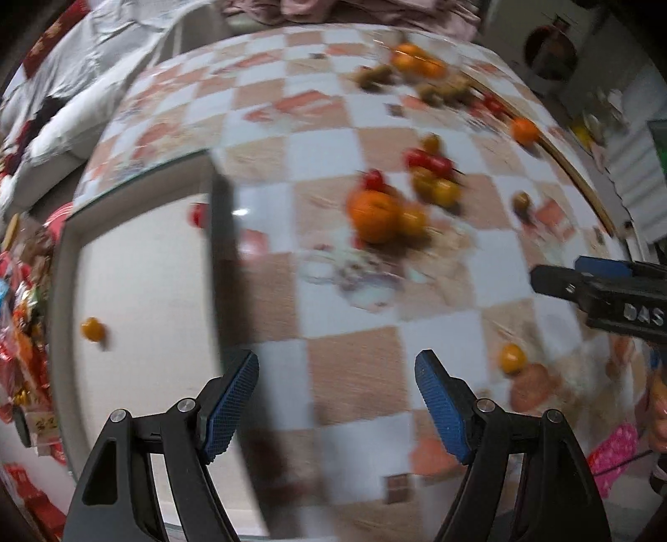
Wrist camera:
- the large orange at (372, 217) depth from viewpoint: 6.5 inches
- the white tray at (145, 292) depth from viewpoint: 6.8 inches
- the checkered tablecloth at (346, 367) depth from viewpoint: 6.4 inches
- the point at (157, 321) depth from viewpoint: 6.5 inches
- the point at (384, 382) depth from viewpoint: 6.3 inches
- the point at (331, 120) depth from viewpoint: 9.2 inches
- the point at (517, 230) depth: 7.7 inches
